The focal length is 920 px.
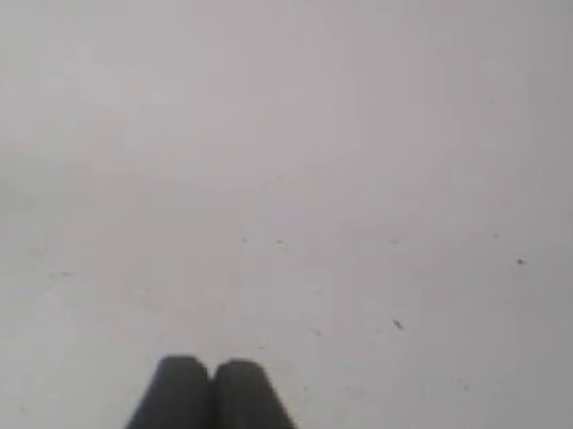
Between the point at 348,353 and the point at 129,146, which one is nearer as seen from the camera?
the point at 348,353

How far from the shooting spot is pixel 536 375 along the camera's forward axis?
36.5 cm

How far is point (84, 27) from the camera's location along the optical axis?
55.1 centimetres

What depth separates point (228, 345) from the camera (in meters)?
0.354

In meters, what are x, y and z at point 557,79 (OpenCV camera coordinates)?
(0.161, -0.081, 0.566)

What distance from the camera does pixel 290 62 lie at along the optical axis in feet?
1.792

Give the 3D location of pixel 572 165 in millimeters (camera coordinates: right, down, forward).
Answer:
(147, -26, 491)

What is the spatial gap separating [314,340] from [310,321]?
10 mm

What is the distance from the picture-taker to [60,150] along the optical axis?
0.445 meters

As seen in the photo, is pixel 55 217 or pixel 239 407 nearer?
pixel 239 407

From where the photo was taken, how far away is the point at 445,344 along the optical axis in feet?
1.220

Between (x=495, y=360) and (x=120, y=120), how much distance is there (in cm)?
22.3

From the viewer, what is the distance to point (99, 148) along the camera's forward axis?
450mm

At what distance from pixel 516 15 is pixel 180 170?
0.993 feet

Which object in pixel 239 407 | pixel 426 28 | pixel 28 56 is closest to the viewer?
pixel 239 407

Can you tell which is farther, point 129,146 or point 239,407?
point 129,146

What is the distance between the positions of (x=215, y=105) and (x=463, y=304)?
7.10 inches

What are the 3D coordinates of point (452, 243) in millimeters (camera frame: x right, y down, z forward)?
(75, 13, 424)

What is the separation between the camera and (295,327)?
0.367m

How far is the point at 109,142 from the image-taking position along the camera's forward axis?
0.456 metres

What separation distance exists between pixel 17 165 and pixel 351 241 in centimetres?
16.2

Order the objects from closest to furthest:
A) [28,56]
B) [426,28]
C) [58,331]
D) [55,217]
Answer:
[58,331] → [55,217] → [28,56] → [426,28]

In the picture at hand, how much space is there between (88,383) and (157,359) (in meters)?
0.028
